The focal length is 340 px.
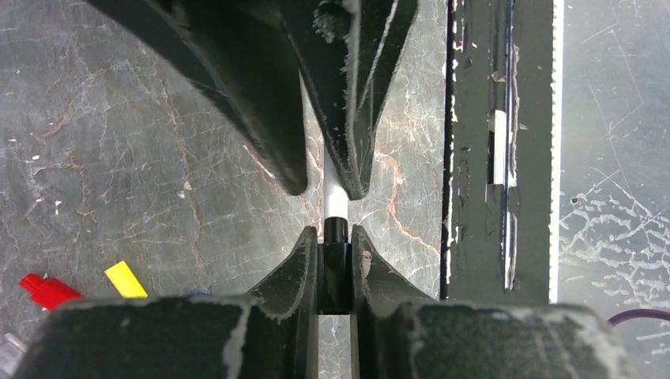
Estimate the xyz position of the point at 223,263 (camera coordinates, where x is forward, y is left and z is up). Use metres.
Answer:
(0.249, 0.085, -0.053)

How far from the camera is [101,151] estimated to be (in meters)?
0.227

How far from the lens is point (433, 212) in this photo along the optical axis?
0.299 metres

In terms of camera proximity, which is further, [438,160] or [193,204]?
[438,160]

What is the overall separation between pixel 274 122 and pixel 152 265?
6.87 inches

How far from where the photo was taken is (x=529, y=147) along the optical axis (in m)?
0.326

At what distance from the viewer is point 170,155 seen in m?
0.239

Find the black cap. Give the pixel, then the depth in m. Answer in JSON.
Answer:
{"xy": [335, 229], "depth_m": 0.123}

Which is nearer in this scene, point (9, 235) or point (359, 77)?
point (359, 77)

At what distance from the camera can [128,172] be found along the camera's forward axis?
9.10 inches

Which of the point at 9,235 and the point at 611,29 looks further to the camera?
the point at 611,29

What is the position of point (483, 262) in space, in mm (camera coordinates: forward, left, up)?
(313, -131, -66)

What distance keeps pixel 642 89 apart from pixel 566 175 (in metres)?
0.146

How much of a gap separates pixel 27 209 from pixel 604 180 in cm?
49.7

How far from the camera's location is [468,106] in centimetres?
31.1

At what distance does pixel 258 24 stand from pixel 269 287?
0.266ft

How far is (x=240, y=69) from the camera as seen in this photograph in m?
0.102

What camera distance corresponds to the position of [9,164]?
0.696ft
